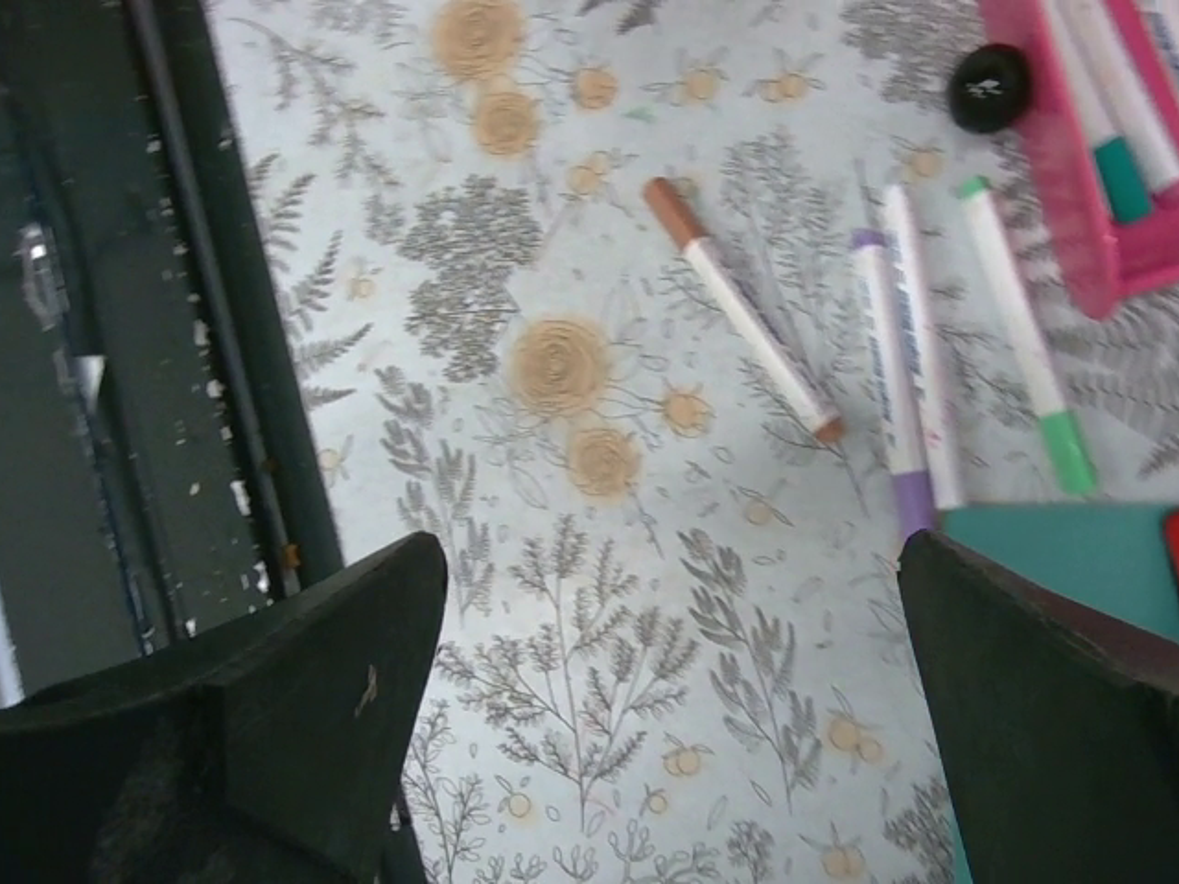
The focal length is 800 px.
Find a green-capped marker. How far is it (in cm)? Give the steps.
Location: (1021, 350)
Edge pixels: (976, 190), (1083, 498)
Size in pixels = √((1083 − 976)² + (498 − 190)²) = 326 px
Physical size ≈ 11.9 cm
Depth = focal length × physical size ÷ size in pixels = 800 × 11.9 ÷ 326 = 29.2 cm
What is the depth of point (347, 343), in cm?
33.2
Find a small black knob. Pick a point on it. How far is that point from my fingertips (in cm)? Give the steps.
Where the fingertips would meet: at (671, 549), depth ≈ 14.9 cm
Small black knob: at (993, 83), depth ≈ 27.4 cm
Ahead = object depth − fingertip depth = 27.4 − 14.9 = 12.5 cm
Right of the fingertips ≈ 11.1 cm
Down from the fingertips ≈ -14.5 cm
Distance = √(ahead² + right² + down²) = √(12.5² + 11.1² + (-14.5)²) = 22.1 cm
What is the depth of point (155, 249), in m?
0.345
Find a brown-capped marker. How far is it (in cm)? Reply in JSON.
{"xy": [739, 310], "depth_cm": 30.8}
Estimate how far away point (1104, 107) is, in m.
0.285
